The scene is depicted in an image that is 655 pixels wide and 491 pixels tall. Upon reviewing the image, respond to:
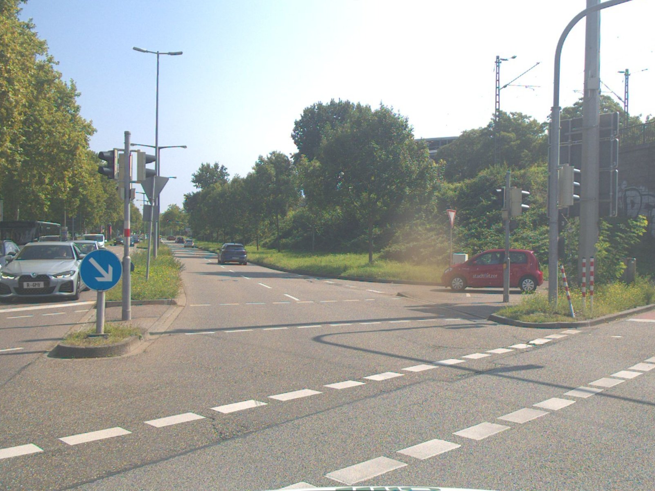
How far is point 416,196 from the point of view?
3529cm

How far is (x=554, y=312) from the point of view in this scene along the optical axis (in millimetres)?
13737

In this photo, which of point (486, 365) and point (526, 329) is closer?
point (486, 365)

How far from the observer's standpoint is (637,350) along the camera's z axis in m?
9.80

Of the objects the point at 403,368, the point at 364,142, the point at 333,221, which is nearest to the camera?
the point at 403,368

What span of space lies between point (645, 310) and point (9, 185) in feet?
171

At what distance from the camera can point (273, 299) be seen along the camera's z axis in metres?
18.2

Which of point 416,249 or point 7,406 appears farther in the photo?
point 416,249

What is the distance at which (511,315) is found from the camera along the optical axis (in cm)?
1401

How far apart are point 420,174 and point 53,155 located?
25133mm

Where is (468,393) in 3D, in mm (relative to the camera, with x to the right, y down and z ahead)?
(1479, 1473, 6878)

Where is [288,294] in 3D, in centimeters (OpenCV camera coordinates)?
(-114, 140, 1974)

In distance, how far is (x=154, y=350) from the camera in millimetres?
9700

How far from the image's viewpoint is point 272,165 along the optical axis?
2530 inches

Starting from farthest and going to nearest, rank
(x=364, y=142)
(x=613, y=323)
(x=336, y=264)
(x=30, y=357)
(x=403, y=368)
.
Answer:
(x=336, y=264), (x=364, y=142), (x=613, y=323), (x=30, y=357), (x=403, y=368)

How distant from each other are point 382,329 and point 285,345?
242cm

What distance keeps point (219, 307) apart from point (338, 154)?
19951 mm

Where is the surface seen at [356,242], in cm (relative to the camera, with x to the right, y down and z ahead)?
(208, -22, 4770)

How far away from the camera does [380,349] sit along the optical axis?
32.6 feet

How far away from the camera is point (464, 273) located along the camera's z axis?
76.3ft

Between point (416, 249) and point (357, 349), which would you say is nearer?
point (357, 349)

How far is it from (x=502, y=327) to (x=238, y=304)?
22.9 ft

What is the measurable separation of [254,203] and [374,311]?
49.8 m
